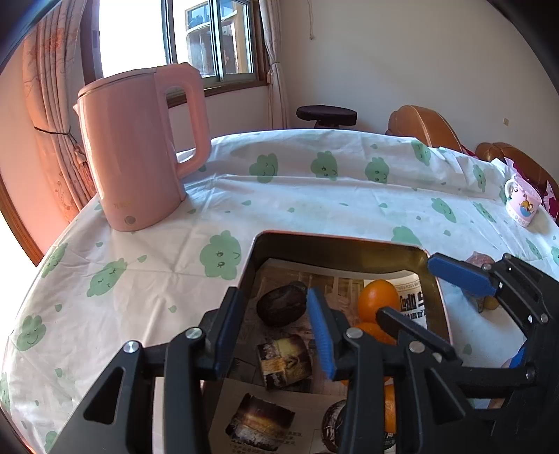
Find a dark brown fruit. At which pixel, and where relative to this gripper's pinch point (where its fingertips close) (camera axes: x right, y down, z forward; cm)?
(281,307), offset (0.6, 1.3, 1.4)

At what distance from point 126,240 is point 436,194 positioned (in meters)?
0.502

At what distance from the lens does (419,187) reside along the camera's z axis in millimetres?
306

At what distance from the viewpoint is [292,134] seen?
33.4 cm

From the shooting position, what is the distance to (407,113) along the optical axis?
115.2 cm

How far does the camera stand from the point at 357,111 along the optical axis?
192.8cm

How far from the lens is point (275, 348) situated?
0.116 m

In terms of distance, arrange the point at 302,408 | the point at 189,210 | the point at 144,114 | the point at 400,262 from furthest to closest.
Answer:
the point at 189,210
the point at 144,114
the point at 400,262
the point at 302,408

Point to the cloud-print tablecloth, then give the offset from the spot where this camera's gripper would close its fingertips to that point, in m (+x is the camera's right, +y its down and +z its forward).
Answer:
(314, 195), offset (0.056, -0.094, 0.153)

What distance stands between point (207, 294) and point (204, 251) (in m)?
0.055

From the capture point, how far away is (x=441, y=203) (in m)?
0.276

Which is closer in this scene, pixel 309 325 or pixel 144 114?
pixel 309 325

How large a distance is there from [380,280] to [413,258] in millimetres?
48

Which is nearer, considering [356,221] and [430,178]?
[356,221]

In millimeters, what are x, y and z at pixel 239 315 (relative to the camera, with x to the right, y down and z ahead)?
(-17, 38, 101)

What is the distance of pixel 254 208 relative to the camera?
0.896 ft

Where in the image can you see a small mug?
[522, 205]

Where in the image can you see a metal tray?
[335,248]

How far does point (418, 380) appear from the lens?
4.6 centimetres

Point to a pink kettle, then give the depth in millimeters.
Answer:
(139, 146), 209 millimeters

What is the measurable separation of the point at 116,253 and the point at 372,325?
0.959ft

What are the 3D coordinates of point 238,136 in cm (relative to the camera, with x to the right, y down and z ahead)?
(-6.2, -18.2, 34.6)
